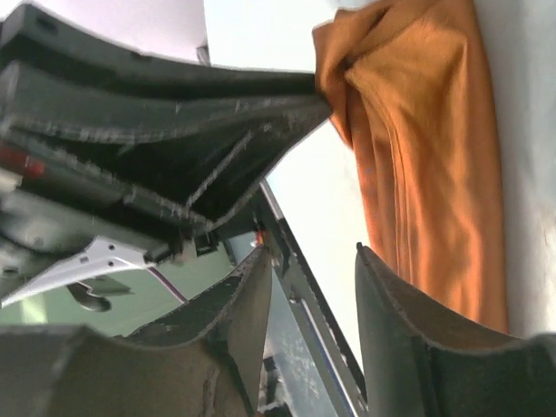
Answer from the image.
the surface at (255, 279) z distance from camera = 107mm.
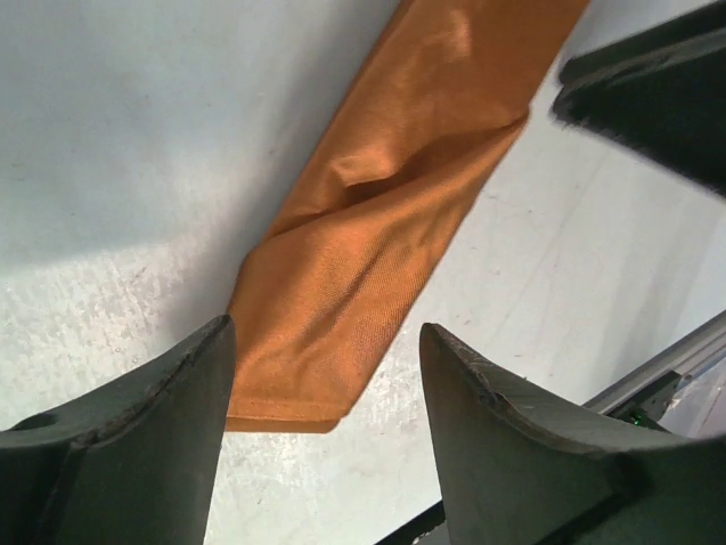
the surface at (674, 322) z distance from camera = 497mm.
